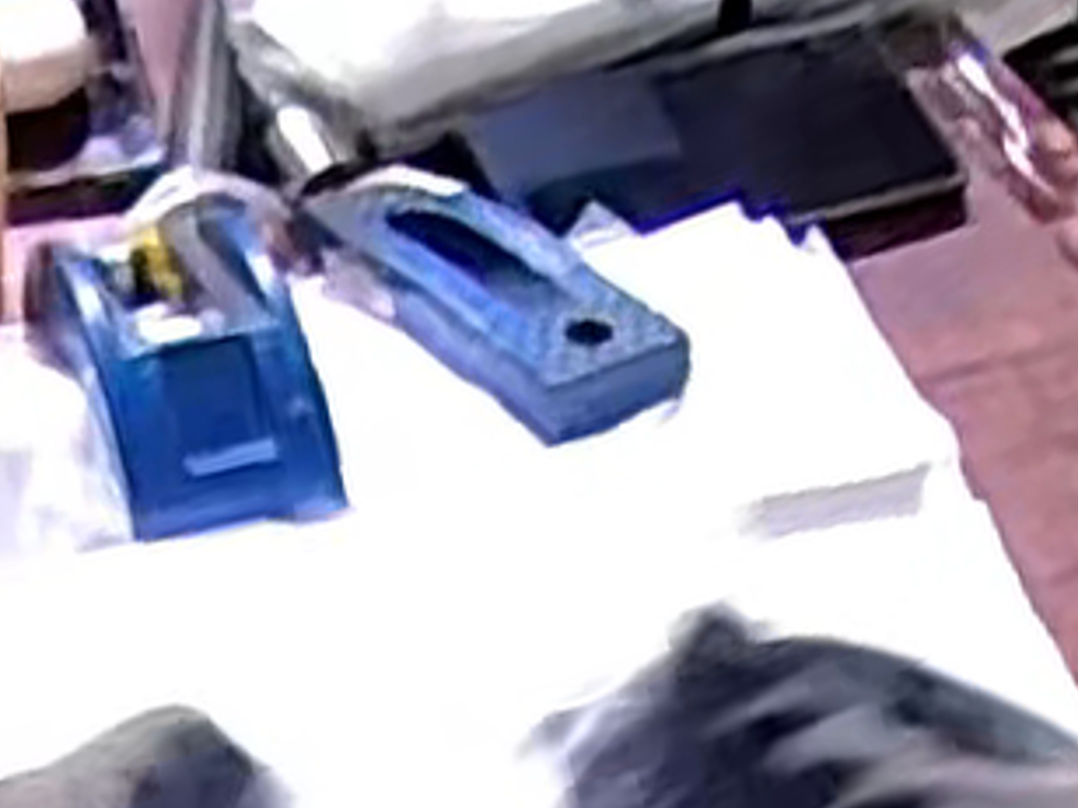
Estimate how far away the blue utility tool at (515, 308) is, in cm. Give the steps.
Edges: (346, 183), (648, 412)
Actual size parallel to the image plane ~ 11.1 cm
Size in pixels = sqrt((648 - 346)**2 + (412 - 183)**2) = 379 px
Focal length ~ 2510 px
Depth = focal length * actual size / size in pixels = 2510 * 11.1 / 379 = 73.5 cm
